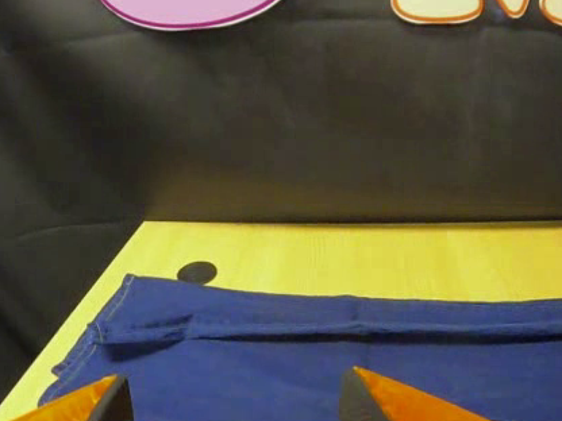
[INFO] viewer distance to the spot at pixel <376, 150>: 54.2 centimetres
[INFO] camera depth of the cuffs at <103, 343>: 42.3 centimetres
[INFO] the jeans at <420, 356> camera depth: 39.7 centimetres
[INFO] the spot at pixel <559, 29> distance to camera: 40.5 centimetres
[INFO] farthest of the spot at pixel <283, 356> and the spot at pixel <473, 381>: the spot at pixel <283, 356>
